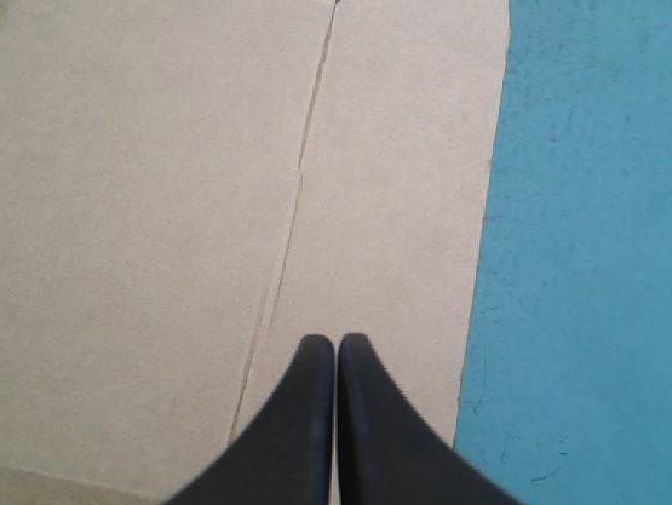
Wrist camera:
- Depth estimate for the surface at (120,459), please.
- 27.6 cm
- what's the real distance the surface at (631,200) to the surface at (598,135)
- 3.9 cm
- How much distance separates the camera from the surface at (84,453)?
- 27.6 cm
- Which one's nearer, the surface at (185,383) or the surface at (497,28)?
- the surface at (185,383)
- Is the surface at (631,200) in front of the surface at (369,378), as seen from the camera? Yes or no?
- no
